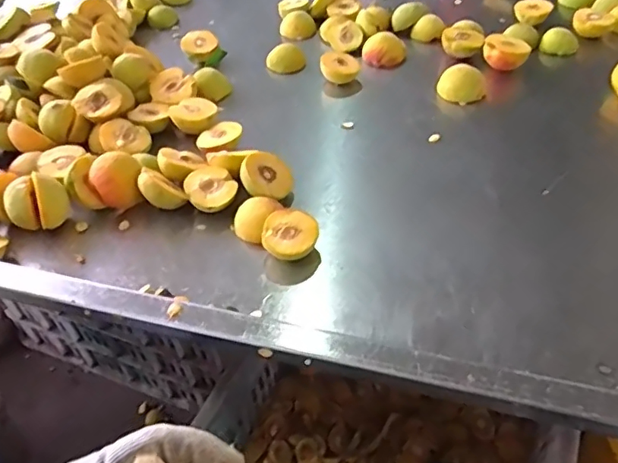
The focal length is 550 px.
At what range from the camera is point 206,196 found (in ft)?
1.980

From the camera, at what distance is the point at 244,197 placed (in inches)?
23.92

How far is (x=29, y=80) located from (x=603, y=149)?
0.777 m

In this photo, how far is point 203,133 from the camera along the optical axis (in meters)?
0.703

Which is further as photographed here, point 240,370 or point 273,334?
point 240,370

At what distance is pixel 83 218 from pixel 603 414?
1.794ft

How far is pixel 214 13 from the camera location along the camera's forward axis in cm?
134.5

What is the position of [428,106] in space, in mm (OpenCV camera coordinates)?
(165, -172, 754)

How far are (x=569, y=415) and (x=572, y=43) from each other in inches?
26.26

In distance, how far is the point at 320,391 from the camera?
0.708 metres

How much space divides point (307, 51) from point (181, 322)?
0.637m

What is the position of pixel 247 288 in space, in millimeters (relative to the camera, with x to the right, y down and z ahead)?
(-60, 55, 532)

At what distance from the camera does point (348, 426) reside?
0.689 m

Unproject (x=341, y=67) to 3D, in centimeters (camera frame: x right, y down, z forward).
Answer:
(4.7, -24.1, 80.2)

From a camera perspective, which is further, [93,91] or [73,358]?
[73,358]

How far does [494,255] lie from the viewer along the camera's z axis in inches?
21.71

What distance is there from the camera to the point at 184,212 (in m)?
0.636

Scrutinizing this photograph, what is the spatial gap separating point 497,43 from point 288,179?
413 millimetres

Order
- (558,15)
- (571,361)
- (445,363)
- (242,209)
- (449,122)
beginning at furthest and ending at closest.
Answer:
(558,15)
(449,122)
(242,209)
(571,361)
(445,363)

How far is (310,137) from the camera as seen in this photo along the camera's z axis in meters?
0.815

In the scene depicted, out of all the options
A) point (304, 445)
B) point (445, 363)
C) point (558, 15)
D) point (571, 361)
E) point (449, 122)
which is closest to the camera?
point (445, 363)

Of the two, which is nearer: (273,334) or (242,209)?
(273,334)

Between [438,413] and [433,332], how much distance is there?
0.276m
